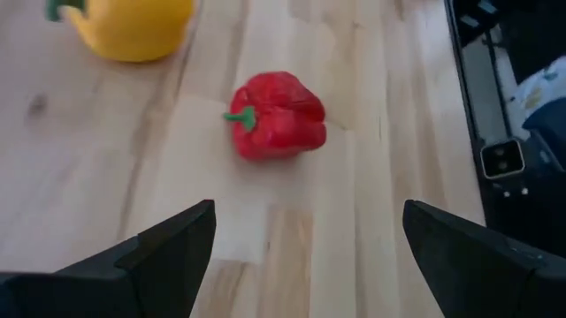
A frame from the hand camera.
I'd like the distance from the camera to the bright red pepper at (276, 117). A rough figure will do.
About 0.20 meters.

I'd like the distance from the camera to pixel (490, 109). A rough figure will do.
About 2.09 meters.

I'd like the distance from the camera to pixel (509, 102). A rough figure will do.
About 2.18 meters.

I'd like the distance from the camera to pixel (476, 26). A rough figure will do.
About 0.65 meters.

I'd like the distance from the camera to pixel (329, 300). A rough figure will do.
About 0.23 meters.

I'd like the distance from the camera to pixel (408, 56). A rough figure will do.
About 0.39 meters.

